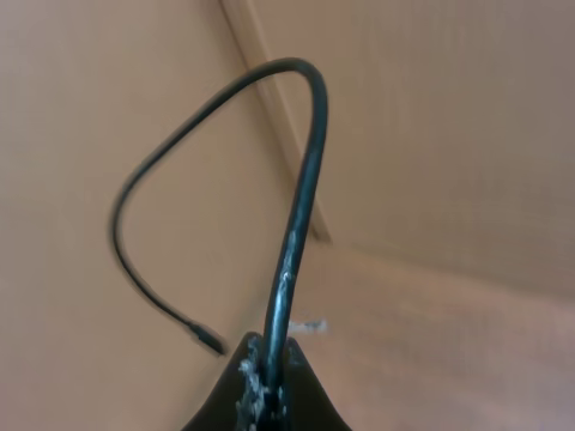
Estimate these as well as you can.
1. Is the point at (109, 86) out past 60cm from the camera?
No.
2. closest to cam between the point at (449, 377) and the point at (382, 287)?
The point at (449, 377).
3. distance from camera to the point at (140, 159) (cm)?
About 47.9cm.
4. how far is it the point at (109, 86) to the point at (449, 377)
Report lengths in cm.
About 54.5cm.
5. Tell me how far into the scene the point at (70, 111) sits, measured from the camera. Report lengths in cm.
About 41.8cm.
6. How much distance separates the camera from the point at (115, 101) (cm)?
About 44.9cm.
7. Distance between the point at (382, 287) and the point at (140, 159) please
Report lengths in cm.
About 41.1cm.
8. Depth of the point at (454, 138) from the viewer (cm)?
About 44.5cm.
